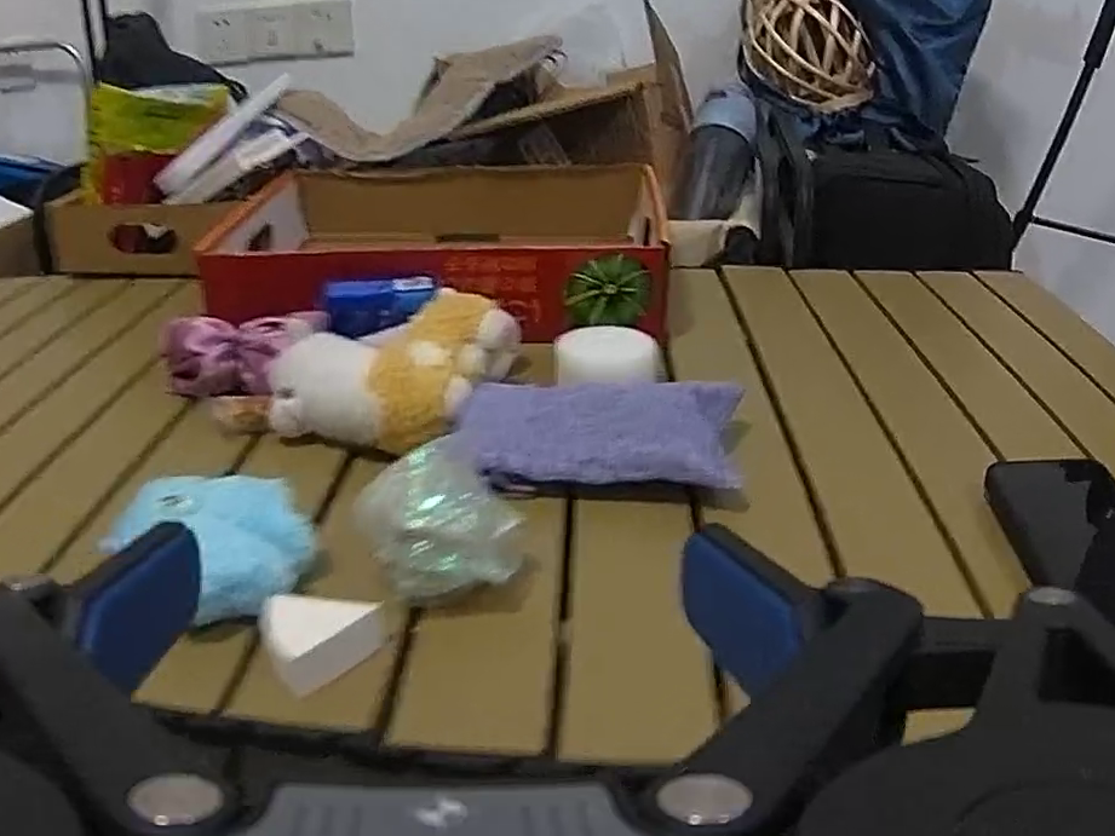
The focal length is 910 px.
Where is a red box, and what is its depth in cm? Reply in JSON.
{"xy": [363, 223], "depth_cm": 81.0}
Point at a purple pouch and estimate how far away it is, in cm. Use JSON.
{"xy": [532, 436], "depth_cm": 42.8}
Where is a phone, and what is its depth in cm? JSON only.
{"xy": [1069, 523], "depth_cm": 32.7}
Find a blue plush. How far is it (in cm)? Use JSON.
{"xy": [256, 546], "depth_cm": 34.6}
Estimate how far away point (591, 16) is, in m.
1.197
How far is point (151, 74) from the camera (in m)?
1.133
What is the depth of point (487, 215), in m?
0.792
